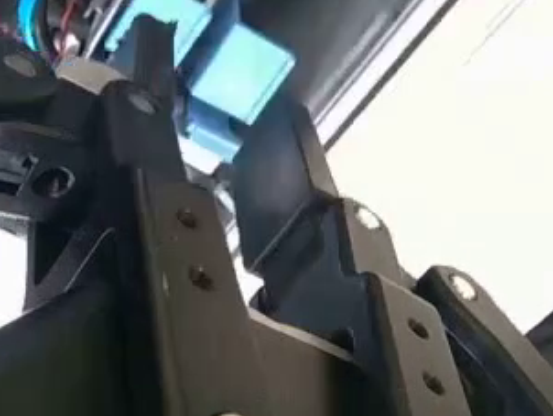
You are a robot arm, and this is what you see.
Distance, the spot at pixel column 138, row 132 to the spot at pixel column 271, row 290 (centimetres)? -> 3.9
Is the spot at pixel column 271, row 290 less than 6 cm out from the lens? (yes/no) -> no
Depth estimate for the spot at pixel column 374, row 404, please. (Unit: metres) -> 0.091
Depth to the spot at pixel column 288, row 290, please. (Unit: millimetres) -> 124
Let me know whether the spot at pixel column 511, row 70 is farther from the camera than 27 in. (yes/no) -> no
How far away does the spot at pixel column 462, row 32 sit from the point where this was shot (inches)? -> 7.9
